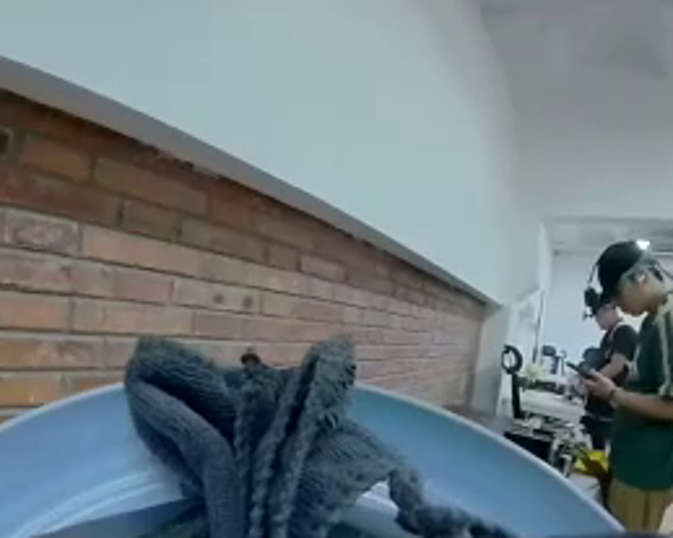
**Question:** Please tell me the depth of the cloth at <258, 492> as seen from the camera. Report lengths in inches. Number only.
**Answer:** 3.1

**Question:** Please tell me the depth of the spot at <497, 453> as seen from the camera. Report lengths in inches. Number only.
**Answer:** 5.4

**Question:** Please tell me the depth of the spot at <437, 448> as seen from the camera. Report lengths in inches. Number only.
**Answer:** 5.6

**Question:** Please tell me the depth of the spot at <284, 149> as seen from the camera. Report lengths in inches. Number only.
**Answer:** 28.2

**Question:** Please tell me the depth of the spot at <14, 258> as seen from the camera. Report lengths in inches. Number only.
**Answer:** 17.5

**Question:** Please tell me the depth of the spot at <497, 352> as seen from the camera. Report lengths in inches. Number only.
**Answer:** 107.8

